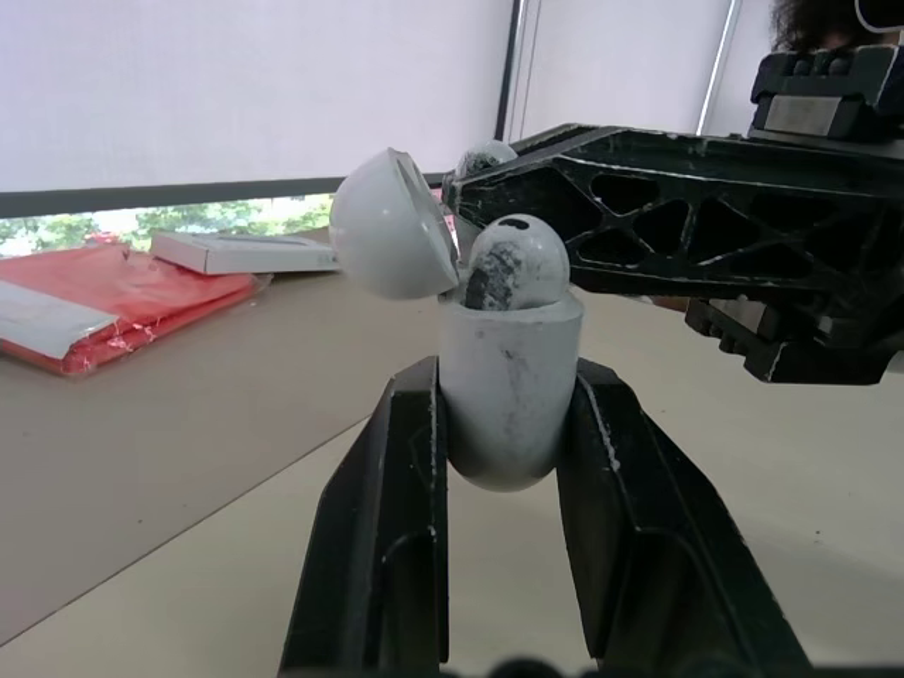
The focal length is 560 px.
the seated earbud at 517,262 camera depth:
7.1 centimetres
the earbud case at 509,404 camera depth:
7.4 centimetres
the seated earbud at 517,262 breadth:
1.3 centimetres
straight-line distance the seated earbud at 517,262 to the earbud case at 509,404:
1.9 centimetres
